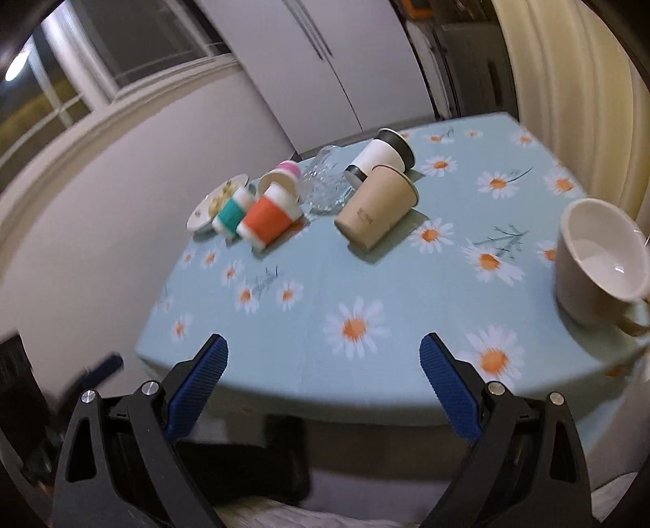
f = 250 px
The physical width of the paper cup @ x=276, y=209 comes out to 63 millimeters.
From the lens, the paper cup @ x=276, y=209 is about 352 millimeters away.
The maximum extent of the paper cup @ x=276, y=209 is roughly 94 millimeters.
